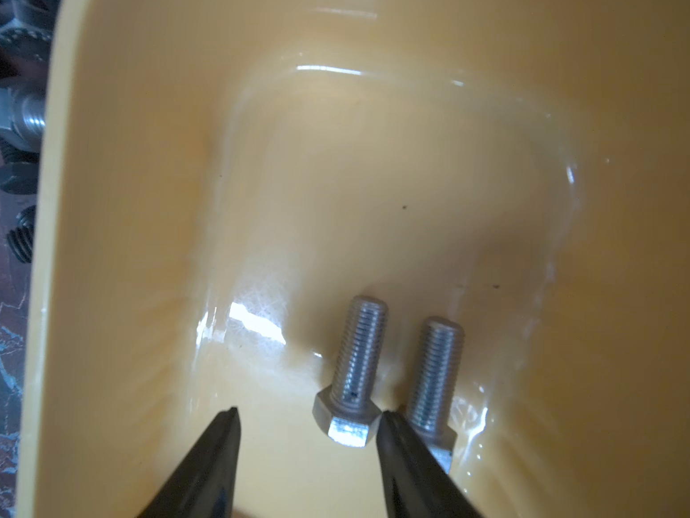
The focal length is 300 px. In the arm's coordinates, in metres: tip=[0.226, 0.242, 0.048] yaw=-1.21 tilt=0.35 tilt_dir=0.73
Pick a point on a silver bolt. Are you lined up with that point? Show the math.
Silver bolt: at (347, 413)
Spot straight below the gripper: (319, 362)
Error right in the image: about 0.014 m
Error up in the image: about -0.009 m
Image right, in the arm's axes = (cos(yaw), sin(yaw)) = (cos(-1.21), sin(-1.21)) = (0.353, -0.936)
Image up, in the arm's axes = (-sin(yaw), cos(yaw)) = (0.936, 0.353)
Move = error right * image right + error up * image up = 0.014 * (0.353, -0.936) + (-0.009) * (0.936, 0.353) = (-0.003, -0.016) m
Target = tip + move = (0.226, 0.242) + (-0.003, -0.016) = (0.223, 0.226) m
Length of the move = sqrt((-0.003)^2 + (-0.016)^2) = 0.016 m
Lined up (within 0.02 m)? 0.016 < 0.02, so yes
